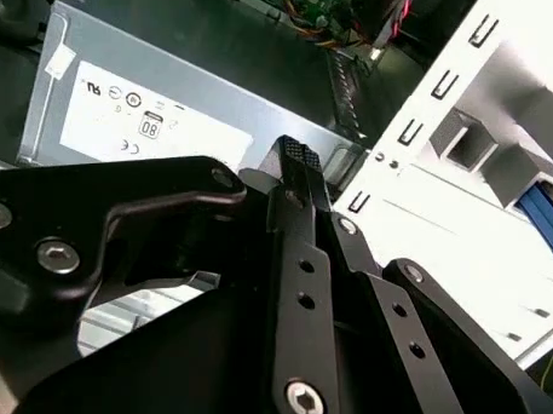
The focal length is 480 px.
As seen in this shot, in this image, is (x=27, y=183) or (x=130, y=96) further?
(x=130, y=96)

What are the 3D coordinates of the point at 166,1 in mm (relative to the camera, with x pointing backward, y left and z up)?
(-240, 56, 105)

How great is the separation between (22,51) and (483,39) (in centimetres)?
30.7

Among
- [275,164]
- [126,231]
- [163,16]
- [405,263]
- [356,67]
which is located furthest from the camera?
[356,67]

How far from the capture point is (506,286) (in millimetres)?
466

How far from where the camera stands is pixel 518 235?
43.2cm

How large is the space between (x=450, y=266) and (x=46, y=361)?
0.435 metres

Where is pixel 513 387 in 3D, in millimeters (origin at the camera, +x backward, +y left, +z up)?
(-93, -46, -35)

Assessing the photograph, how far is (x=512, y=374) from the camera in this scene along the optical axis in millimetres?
97

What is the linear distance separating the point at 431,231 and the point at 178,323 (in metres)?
0.386

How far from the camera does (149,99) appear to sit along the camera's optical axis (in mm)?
202

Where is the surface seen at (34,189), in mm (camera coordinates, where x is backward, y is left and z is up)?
(-81, 41, 3)

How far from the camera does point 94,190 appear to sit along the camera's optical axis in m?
0.088

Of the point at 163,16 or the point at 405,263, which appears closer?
the point at 405,263

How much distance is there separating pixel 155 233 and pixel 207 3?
0.213 metres

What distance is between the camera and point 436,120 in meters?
0.187

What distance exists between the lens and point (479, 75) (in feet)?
1.137

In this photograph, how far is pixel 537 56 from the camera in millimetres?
338

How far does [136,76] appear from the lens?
197 millimetres

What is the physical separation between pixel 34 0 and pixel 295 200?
11.68 inches

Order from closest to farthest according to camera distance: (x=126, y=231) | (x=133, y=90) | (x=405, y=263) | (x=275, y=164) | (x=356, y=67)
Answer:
(x=126, y=231)
(x=405, y=263)
(x=275, y=164)
(x=133, y=90)
(x=356, y=67)

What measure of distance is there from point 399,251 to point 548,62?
0.195 meters
